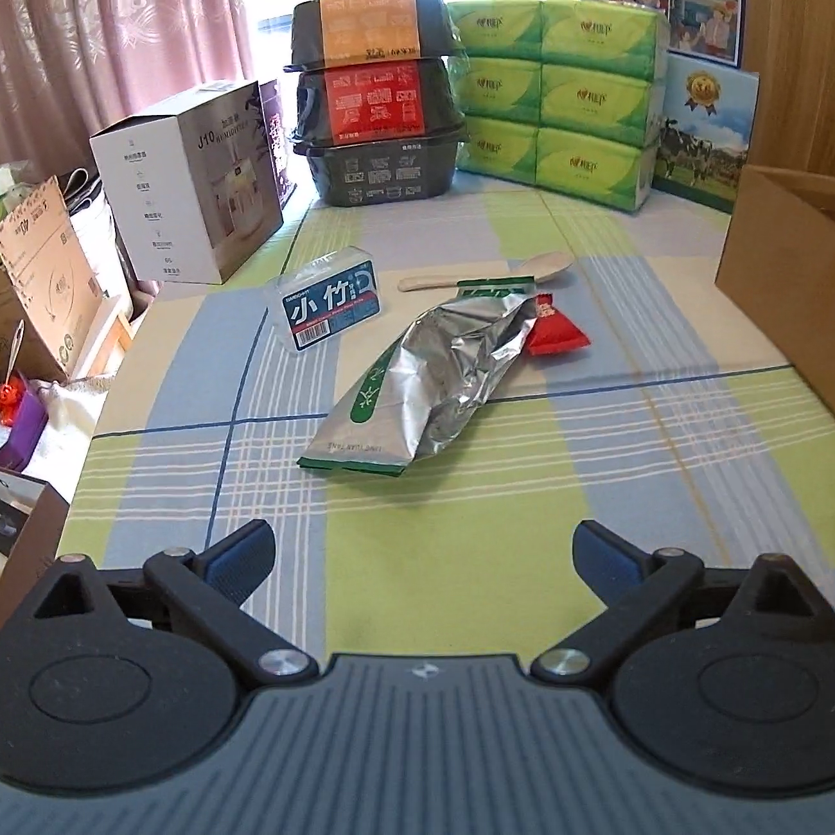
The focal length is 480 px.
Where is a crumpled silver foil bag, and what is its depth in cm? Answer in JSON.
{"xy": [428, 379], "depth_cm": 27.7}
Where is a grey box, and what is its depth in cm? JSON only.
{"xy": [191, 193], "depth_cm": 36.1}
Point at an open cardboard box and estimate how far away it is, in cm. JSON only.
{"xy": [820, 302], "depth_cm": 26.8}
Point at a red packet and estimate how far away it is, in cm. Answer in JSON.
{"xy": [553, 331], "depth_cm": 32.8}
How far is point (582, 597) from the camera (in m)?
0.217
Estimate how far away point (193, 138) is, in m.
0.332
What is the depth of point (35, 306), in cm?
75.7
